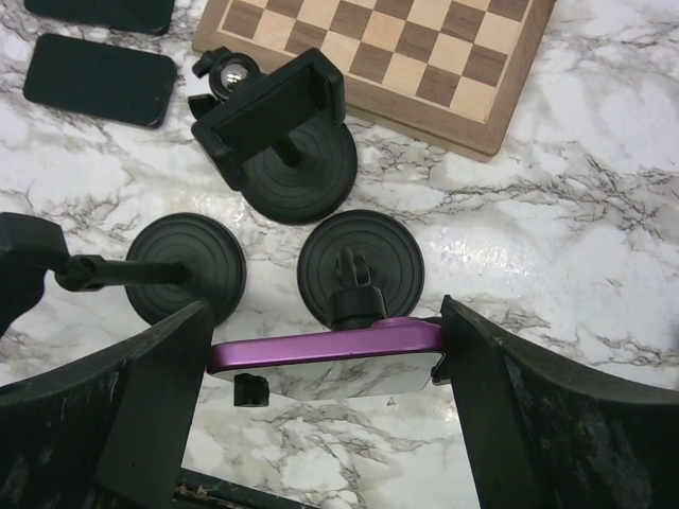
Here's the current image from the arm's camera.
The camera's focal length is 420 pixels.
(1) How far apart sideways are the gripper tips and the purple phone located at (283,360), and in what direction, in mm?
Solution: Left 10 mm
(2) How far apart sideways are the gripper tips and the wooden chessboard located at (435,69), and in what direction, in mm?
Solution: Right 88 mm
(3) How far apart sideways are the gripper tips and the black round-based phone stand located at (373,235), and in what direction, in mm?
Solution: Right 35 mm
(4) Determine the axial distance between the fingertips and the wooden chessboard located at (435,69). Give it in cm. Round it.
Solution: 27 cm
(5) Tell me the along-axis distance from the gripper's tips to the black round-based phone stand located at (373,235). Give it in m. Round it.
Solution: 0.17 m
